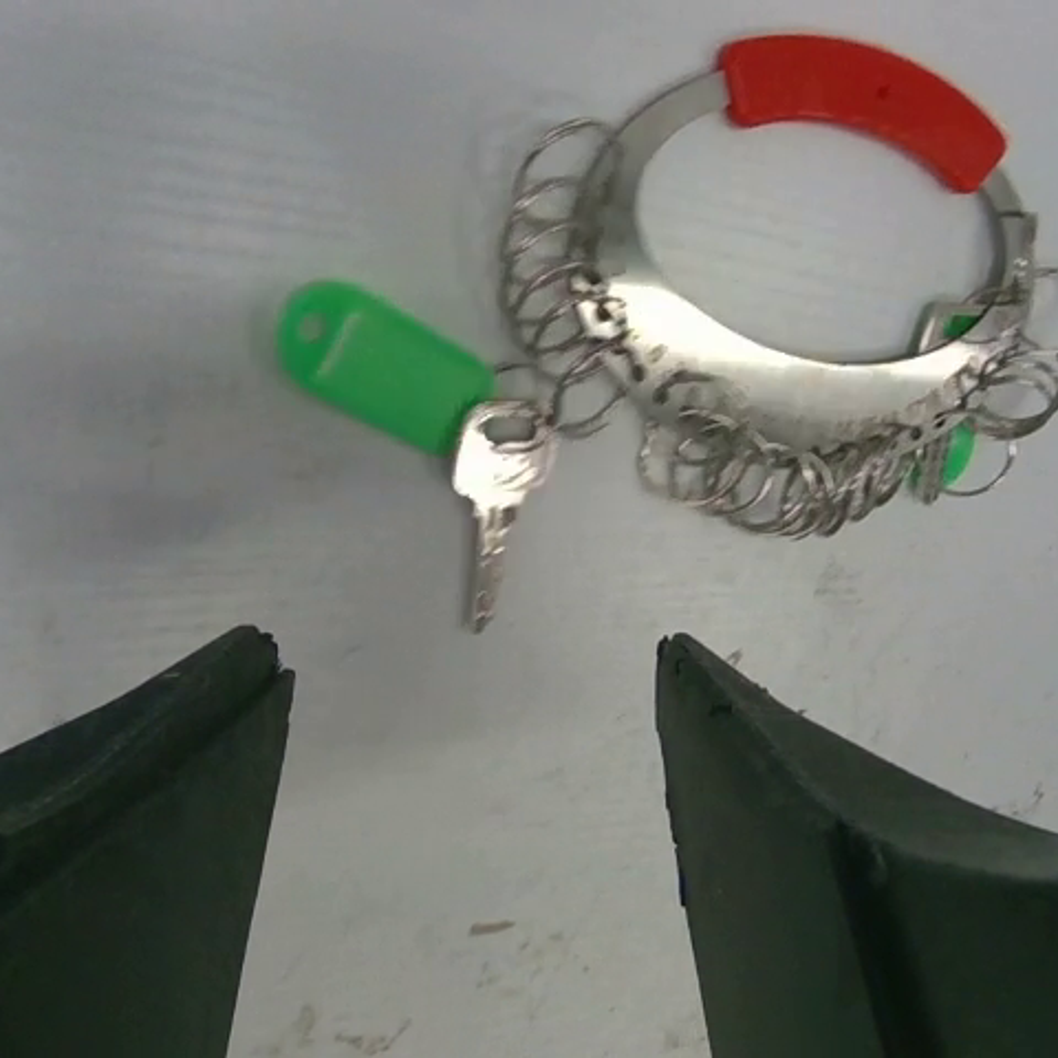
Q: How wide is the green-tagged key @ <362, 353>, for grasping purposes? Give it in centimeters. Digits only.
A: 2.2
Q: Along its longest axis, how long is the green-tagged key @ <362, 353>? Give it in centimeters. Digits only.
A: 4.1
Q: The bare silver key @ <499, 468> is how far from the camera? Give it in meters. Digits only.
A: 0.205
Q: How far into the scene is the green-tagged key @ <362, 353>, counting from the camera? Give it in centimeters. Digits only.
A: 18.1
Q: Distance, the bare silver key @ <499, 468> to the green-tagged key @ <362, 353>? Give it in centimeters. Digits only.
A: 4.1
